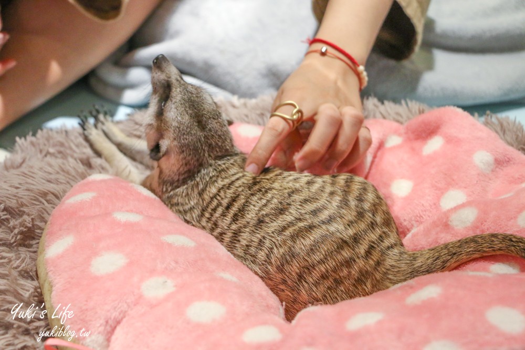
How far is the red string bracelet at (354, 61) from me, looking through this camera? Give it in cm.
61.2 centimeters.
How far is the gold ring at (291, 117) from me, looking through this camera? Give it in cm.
53.3 centimeters.
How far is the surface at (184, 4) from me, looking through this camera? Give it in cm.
73.3 centimeters.
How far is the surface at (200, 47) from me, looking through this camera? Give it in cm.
70.5 centimeters.
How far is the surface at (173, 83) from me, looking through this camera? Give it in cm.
58.0 centimeters.
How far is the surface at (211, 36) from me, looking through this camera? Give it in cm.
71.1 centimeters.
